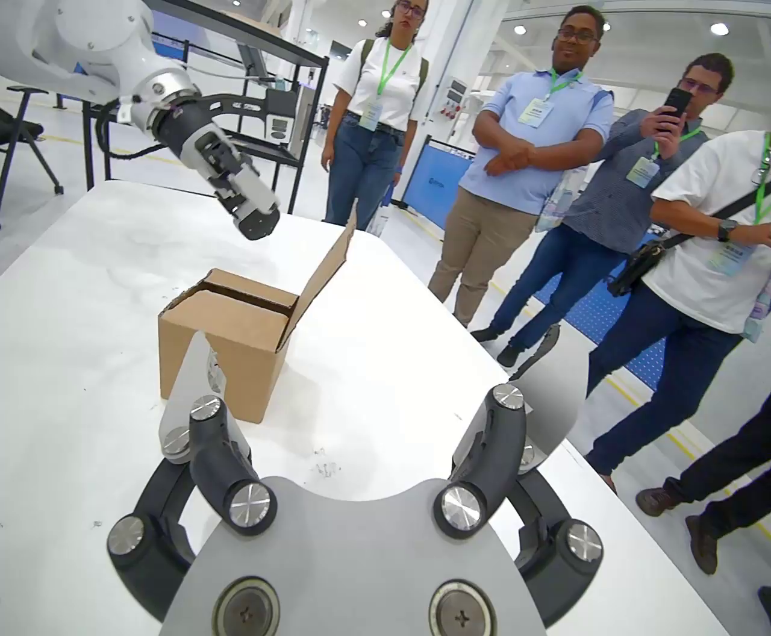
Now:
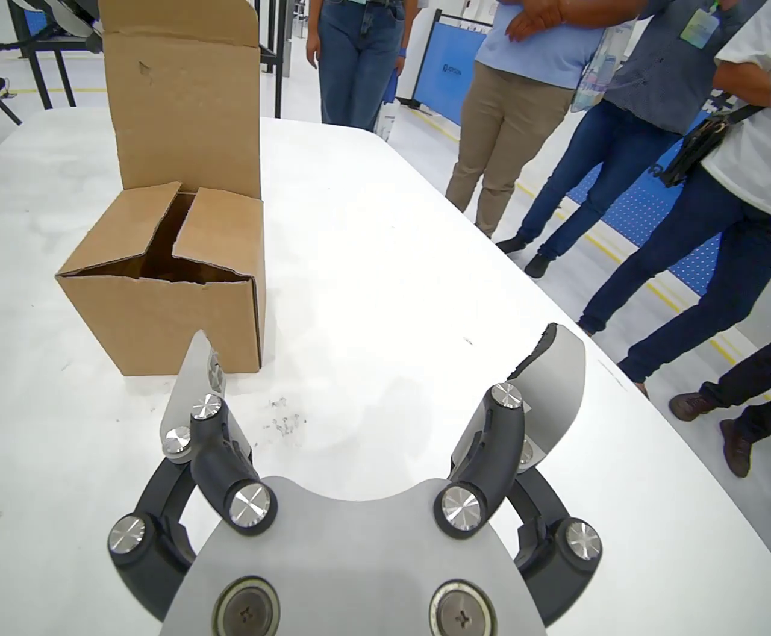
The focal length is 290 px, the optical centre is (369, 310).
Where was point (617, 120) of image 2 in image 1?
[573, 240]
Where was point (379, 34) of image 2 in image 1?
[382, 154]
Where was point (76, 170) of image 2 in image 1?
[142, 239]
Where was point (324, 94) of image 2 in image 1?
[332, 193]
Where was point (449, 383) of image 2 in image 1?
[446, 450]
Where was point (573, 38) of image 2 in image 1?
[537, 177]
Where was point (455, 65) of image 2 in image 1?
[439, 180]
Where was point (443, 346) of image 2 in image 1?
[440, 419]
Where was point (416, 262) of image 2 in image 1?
[416, 347]
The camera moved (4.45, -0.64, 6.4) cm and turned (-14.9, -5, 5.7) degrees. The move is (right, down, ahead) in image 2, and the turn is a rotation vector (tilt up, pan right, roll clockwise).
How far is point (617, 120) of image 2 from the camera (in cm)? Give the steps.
In image 1: (573, 240)
Lens distortion: too large to triangulate
Depth ≈ 103.0 cm
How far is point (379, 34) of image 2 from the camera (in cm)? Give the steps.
In image 1: (382, 154)
Lens distortion: too large to triangulate
Depth ≈ 115.3 cm
